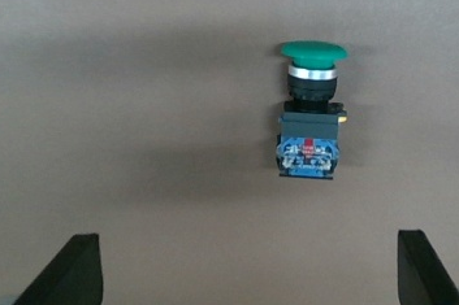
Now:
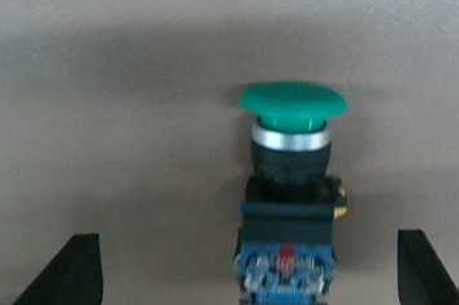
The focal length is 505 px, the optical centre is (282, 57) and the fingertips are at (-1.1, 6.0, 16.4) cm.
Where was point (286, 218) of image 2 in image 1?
[308, 122]
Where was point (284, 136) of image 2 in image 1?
[308, 71]
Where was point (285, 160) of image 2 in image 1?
[309, 85]
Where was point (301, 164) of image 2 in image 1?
[318, 88]
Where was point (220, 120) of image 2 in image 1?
[267, 64]
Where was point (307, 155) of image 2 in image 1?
[323, 83]
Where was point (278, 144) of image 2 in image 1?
[305, 76]
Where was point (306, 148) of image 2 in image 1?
[322, 78]
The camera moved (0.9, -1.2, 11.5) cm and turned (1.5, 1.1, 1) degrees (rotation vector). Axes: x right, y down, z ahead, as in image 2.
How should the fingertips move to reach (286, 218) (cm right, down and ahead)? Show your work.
In image 1: (308, 122)
Lens distortion: small
Without the rotation = (308, 122) rotated by (-1.5, -1.1, -1) degrees = (300, 135)
Shift in y = 135 - 218 = -83 px
Pixels from centre = 135 - 57 = 78 px
Depth = (focal length * move down - pixels from centre * move ahead) / shift = (505 * (-1.2) - 78 * 11.5) / (-83) = (-606 - 897) / (-83) = -1503 / (-83) = 18.1 cm
Right of the camera = (x - centre x) * depth / focal length = (286 - 282) * 18.1 / 505 = 0.1 cm
Down from the camera = (y - centre y) * depth / focal length = (218 - 57) * 18.1 / 505 = 5.8 cm
From the fingertips = (right, down, depth) - fingertips = (0.1, 5.8, 18.1) - (-1.1, 6.0, 16.4) = (1.2, -0.2, 1.7) cm
Between the fingers? no
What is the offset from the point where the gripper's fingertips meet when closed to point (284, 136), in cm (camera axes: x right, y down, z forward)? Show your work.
In image 1: (308, 71)
Lens distortion: small
Without the rotation = (308, 71) rotated by (-1.5, -1.1, -1) degrees = (299, 84)
Shift in y = 84 - 136 = -52 px
Pixels from centre = 84 - 57 = 27 px
Depth = (focal length * move down - pixels from centre * move ahead) / shift = (505 * (-1.2) - 27 * 11.5) / (-52) = (-606 - 310.5) / (-52) = -916.5 / (-52) = 17.6 cm
Right of the camera = (x - centre x) * depth / focal length = (284 - 282) * 17.6 / 505 = 0.1 cm
Down from the camera = (y - centre y) * depth / focal length = (136 - 57) * 17.6 / 505 = 2.8 cm
From the fingertips = (right, down, depth) - fingertips = (0.1, 2.8, 17.6) - (-1.1, 6.0, 16.4) = (1.2, -3.2, 1.2) cm
Between the fingers? no
